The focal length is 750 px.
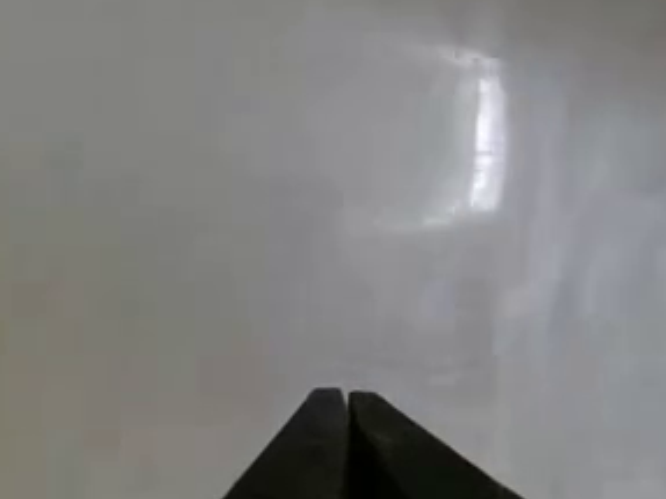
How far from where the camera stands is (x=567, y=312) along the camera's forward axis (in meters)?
0.184

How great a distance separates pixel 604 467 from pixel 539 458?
0.054 ft

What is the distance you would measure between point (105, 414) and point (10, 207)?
54 millimetres

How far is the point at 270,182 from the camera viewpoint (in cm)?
17.6

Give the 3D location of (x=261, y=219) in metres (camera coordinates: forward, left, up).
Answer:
(0.176, 0.017, 0.007)

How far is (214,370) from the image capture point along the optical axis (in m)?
0.176

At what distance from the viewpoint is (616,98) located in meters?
0.182

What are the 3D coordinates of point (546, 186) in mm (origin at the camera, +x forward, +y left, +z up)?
(182, -50, 15)

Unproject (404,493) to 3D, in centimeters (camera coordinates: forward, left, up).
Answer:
(7.2, -0.7, -2.4)

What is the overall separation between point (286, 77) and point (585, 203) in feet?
0.252

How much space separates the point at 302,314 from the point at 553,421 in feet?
0.220

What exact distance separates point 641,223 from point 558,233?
2.0 centimetres

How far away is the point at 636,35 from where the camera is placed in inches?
7.17

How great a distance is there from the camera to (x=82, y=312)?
0.567 feet

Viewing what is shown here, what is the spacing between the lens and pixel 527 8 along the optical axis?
0.589 feet

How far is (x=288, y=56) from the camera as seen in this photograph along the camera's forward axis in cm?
17.5

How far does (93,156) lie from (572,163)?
0.112 meters

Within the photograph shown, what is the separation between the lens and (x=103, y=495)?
0.175m
